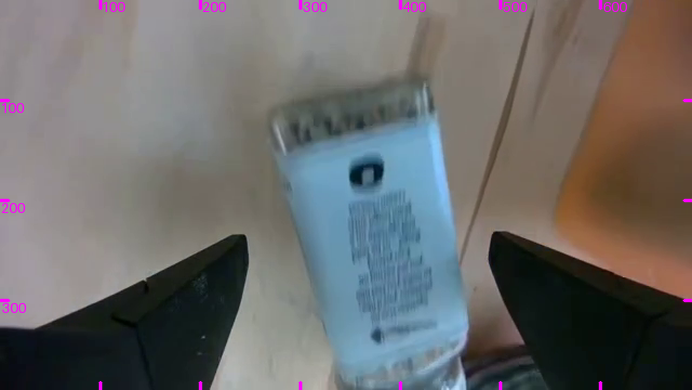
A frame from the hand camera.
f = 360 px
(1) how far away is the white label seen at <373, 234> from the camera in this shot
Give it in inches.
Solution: ~3.6 in
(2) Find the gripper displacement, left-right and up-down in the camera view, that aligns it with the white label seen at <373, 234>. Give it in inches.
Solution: left: 0.1 in, then up: 0.5 in
